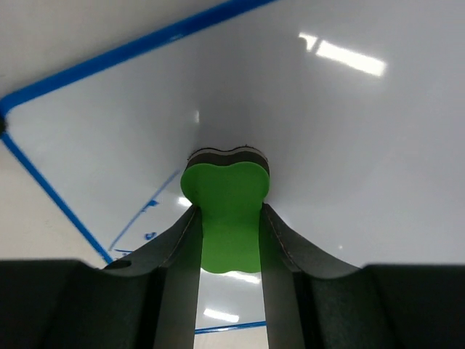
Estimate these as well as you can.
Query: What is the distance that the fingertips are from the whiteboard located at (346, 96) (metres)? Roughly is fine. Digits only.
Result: 0.08
